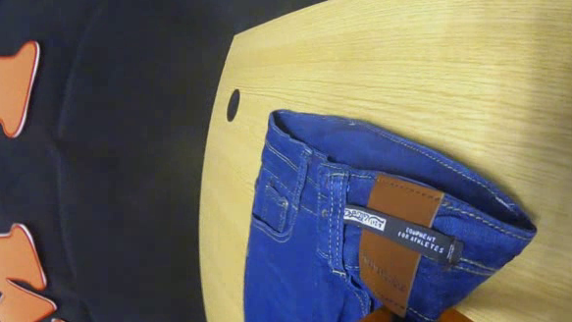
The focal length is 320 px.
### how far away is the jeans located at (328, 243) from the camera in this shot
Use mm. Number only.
207

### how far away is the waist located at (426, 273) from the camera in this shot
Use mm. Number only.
109

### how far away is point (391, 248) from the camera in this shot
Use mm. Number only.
127

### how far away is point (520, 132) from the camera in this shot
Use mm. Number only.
117

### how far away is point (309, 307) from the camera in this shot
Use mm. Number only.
237

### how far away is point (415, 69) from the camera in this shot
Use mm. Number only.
181

